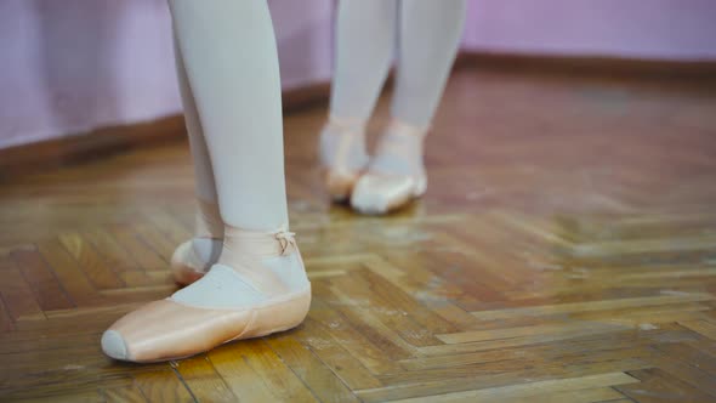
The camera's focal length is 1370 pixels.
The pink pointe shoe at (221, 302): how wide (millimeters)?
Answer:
about 75 millimeters
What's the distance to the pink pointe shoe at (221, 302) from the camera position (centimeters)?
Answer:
about 140.6 centimeters
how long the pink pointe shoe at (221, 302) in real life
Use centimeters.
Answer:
about 22.0 centimeters
